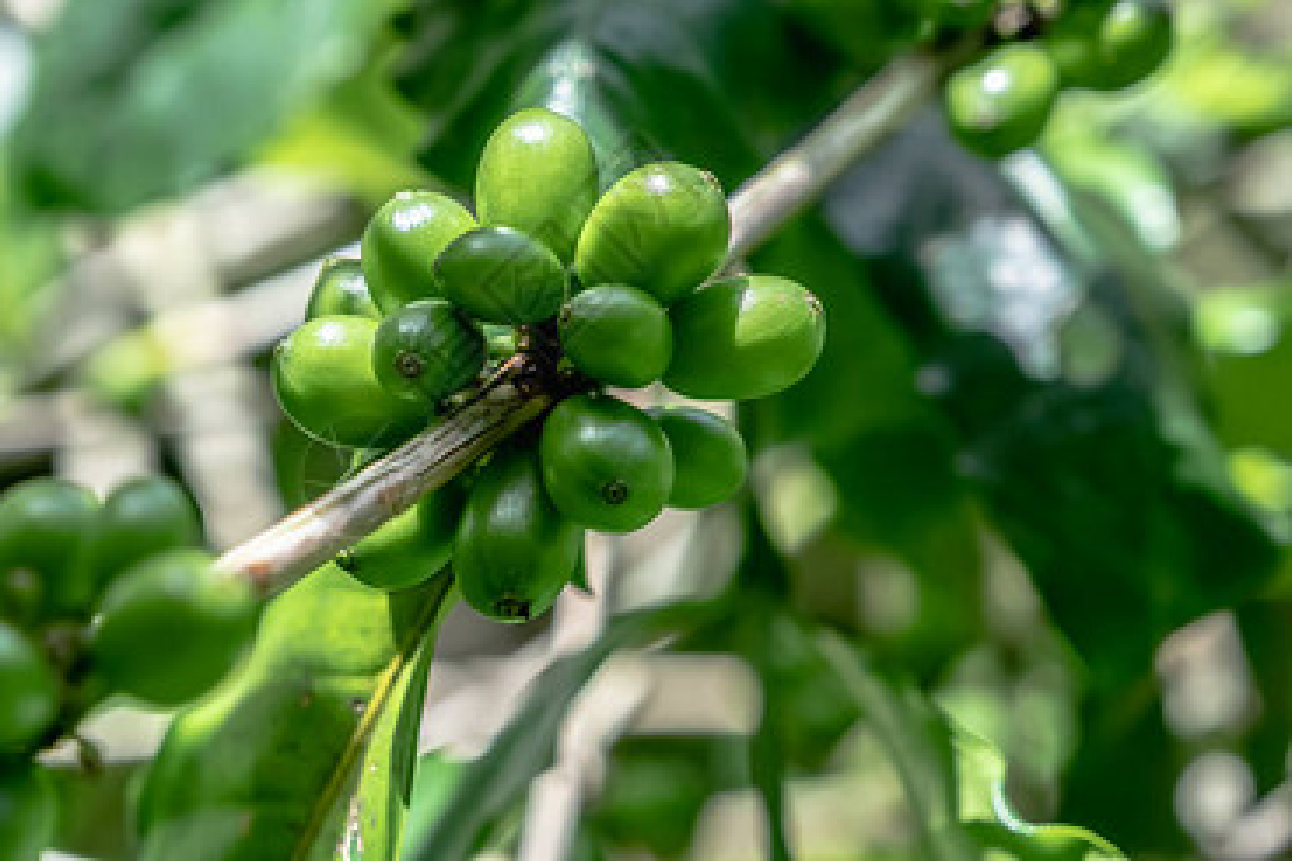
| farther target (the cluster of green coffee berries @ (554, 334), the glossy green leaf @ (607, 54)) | the glossy green leaf |
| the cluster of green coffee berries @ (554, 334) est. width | 3.8 cm |
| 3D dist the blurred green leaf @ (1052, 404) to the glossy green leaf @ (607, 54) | 6.4 cm |
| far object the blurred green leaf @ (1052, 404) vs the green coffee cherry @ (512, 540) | the blurred green leaf |
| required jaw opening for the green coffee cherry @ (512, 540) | 1.3 cm |
